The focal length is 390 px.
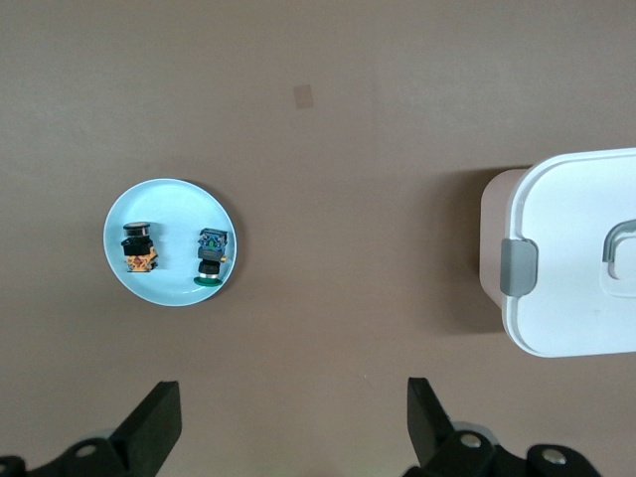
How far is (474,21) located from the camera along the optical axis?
19.98 inches

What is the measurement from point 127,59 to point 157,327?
0.383 metres

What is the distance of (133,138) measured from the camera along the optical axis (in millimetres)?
528

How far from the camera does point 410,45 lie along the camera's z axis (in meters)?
0.512

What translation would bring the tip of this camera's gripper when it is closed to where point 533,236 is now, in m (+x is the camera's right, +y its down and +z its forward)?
(0.242, -0.070, 0.255)

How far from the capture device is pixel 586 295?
43.8 centimetres

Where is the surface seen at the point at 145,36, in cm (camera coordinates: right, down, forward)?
(-23.0, -27.0, 49.9)

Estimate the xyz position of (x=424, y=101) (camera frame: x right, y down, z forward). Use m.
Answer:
(0.143, -0.194, 0.529)

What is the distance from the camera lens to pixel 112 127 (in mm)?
524

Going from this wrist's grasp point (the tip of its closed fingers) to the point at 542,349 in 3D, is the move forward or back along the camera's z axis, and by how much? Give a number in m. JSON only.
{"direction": "forward", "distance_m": 0.288}

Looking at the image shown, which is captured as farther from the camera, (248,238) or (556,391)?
(556,391)

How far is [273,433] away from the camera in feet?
2.098

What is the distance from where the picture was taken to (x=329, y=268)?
578 mm

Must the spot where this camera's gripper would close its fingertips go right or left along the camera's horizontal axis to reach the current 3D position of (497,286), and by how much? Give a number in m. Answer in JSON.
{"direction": "right", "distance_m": 0.222}

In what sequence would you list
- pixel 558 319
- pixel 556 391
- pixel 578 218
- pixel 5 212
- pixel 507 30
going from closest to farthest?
pixel 578 218, pixel 558 319, pixel 507 30, pixel 5 212, pixel 556 391

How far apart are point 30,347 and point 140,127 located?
0.385 m

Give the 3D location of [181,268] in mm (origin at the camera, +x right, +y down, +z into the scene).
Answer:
(-206, 38, 567)

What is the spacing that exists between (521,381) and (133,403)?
2.085ft

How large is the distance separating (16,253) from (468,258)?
2.198 ft

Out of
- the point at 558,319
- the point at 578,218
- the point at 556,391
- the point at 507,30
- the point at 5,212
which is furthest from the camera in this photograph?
the point at 556,391

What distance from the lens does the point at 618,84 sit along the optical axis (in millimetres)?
531

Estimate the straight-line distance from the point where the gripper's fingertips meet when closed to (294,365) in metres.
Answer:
0.468

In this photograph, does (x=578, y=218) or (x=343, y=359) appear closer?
(x=578, y=218)

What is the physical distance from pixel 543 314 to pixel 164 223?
50.6 centimetres

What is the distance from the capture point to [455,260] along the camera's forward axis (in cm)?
58.2

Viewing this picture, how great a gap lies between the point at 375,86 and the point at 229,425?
1.880ft
